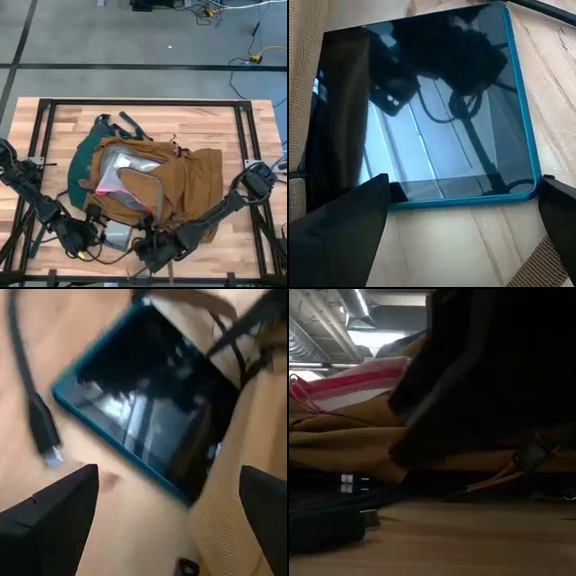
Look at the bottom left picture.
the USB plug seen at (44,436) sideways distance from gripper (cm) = 6 left
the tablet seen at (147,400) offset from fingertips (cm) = 1 left, 1 up and 8 forward
